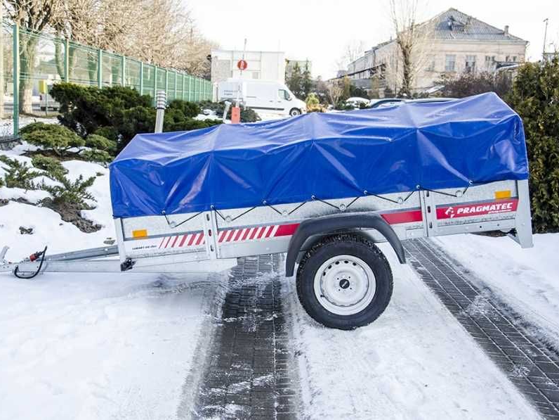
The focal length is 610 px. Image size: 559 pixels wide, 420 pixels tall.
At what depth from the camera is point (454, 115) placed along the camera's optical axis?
6.39 m

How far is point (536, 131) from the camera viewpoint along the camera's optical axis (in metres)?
9.42

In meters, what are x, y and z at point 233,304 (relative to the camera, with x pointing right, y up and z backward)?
(-0.51, -1.04, -6.69)

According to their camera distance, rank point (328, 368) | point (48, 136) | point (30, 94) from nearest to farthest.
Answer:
point (328, 368) → point (48, 136) → point (30, 94)

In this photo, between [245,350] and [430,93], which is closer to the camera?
[245,350]

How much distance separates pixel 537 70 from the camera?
9.75 m

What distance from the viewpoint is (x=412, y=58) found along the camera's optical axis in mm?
47714

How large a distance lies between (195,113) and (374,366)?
19.9 metres

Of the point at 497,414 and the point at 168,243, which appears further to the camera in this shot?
the point at 168,243

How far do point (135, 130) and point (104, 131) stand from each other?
2.64 feet

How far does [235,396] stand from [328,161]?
2407 mm

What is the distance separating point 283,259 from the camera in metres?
8.60

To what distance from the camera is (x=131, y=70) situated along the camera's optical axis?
83.5 feet

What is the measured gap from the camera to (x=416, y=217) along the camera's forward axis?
234 inches

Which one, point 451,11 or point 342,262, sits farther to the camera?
point 451,11

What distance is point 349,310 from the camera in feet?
19.0

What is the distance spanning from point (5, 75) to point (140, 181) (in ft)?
31.2

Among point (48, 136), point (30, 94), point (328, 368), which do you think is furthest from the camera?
point (30, 94)

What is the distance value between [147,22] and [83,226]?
3062 centimetres

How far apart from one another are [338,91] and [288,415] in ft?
197

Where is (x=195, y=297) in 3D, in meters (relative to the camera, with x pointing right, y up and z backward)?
(-0.93, -0.97, -6.73)

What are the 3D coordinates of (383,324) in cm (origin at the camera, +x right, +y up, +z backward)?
(101, -110, -588)

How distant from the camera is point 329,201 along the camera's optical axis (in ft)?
19.5
